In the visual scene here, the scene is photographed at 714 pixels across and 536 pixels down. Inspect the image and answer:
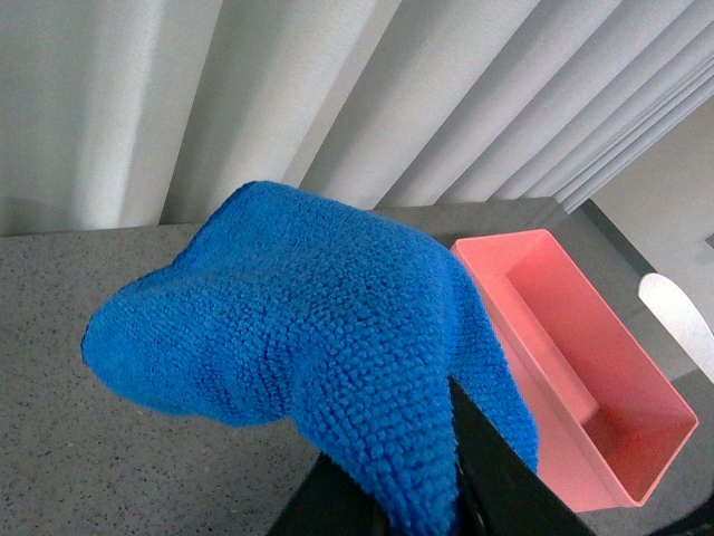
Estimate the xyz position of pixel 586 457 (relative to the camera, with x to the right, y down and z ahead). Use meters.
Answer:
(0.225, 0.178, 0.431)

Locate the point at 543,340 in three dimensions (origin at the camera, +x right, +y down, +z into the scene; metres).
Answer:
(0.285, 0.098, 0.674)

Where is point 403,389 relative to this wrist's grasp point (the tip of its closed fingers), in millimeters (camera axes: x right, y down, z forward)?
(-2, -4, -33)

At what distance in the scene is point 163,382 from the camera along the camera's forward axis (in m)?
0.106

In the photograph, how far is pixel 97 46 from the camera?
314 mm

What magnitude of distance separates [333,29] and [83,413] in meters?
0.367

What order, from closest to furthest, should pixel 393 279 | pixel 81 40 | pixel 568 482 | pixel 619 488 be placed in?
1. pixel 393 279
2. pixel 81 40
3. pixel 619 488
4. pixel 568 482

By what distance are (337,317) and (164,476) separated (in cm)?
32.7

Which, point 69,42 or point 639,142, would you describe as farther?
point 639,142

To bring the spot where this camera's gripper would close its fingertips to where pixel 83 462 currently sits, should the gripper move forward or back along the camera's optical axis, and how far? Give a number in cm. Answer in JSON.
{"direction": "forward", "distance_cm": 21.5}

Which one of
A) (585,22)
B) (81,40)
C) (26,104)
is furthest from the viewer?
(585,22)

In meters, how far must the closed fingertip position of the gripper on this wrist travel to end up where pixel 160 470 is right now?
0.311

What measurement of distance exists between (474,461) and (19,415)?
36.7 centimetres

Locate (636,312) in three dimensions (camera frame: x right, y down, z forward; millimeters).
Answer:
(585, 77, 923)

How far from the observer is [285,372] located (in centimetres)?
8.3

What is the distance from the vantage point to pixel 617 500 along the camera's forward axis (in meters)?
0.417

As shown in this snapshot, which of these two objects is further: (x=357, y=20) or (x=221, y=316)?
(x=357, y=20)

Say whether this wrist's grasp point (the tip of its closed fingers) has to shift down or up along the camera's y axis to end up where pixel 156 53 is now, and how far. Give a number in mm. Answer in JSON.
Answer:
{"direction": "up", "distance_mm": 175}

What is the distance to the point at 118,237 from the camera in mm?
453

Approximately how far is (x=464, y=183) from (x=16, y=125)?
0.609 meters

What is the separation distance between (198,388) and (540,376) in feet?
1.418

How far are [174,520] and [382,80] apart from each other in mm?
448

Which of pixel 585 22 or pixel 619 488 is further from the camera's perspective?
pixel 585 22

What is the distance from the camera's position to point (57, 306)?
37.8 cm

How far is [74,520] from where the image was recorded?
29.4 centimetres

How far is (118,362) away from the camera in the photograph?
0.115m

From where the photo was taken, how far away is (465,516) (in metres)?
0.061
